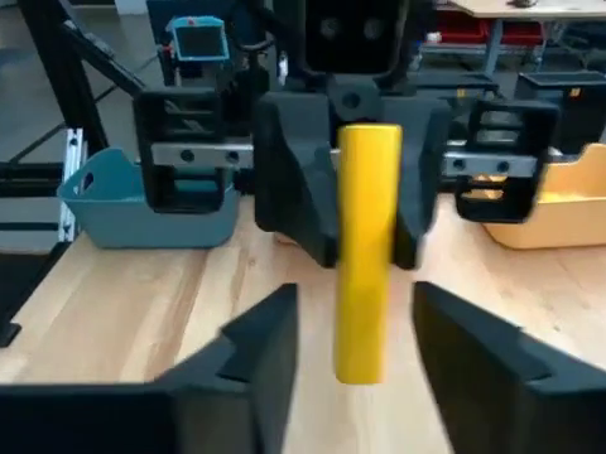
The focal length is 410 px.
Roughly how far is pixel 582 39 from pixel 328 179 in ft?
13.115

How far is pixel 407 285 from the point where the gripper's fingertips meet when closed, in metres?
0.355

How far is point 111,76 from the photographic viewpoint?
515mm

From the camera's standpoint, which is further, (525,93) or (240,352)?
(525,93)

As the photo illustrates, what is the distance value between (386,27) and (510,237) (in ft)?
1.242

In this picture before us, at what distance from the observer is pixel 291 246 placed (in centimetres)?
50.9

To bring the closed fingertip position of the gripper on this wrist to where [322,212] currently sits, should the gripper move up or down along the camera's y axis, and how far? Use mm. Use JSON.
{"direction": "up", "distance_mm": 23}

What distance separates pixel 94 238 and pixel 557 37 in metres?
3.953

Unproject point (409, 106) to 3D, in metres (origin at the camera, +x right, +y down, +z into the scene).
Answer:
(0.042, -0.048, 0.160)

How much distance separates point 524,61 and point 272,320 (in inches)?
165.54

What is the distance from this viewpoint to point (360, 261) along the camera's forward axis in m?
0.113

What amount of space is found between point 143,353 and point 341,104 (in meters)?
0.314

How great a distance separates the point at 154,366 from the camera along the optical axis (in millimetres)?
373

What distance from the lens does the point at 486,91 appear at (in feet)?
6.745

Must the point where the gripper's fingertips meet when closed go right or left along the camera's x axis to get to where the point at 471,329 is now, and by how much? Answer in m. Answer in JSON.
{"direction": "right", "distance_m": 0.017}

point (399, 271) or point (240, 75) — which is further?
point (240, 75)

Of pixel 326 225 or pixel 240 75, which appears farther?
pixel 240 75

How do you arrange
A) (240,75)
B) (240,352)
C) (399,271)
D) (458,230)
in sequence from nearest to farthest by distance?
1. (240,352)
2. (399,271)
3. (458,230)
4. (240,75)

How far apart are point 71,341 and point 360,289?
1.261 ft

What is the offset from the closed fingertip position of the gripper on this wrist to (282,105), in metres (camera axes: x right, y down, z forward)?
(-0.022, -0.066, 0.048)

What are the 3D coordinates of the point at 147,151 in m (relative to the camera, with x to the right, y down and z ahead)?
(-0.067, -0.032, 0.179)

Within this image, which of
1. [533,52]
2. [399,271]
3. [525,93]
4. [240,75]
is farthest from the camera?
[533,52]

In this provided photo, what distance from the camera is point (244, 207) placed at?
1.924 feet

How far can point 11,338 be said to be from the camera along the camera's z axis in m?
0.402

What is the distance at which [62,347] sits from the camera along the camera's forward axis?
395 mm

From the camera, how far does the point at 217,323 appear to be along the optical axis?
41.2 cm

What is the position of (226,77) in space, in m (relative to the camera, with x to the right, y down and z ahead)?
(-0.479, -0.942, 2.594)
